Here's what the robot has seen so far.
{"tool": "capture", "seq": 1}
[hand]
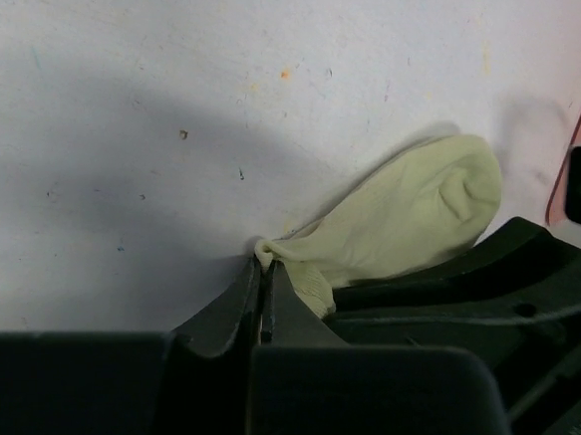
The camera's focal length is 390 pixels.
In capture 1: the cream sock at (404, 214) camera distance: 7.6 inches
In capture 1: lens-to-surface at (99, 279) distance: 4.6 inches
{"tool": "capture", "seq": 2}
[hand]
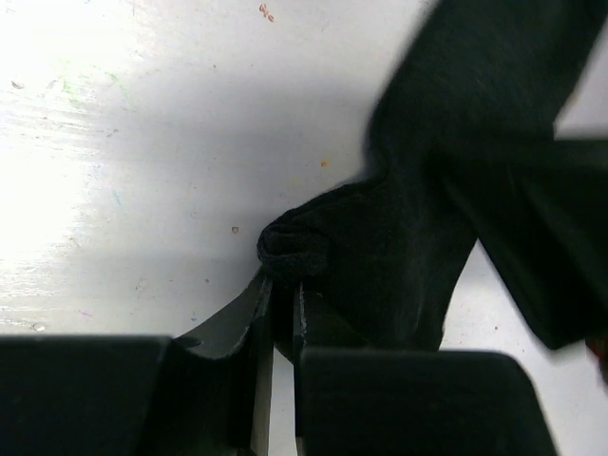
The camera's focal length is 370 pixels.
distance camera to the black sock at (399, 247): 6.8 inches
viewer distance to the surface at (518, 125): 7.0 inches
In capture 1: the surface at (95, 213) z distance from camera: 4.4 inches
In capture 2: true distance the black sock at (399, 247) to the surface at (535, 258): 2.4 inches
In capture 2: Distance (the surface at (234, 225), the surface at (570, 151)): 4.5 inches
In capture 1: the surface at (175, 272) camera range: 5.2 inches
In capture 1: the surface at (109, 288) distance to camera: 4.7 inches
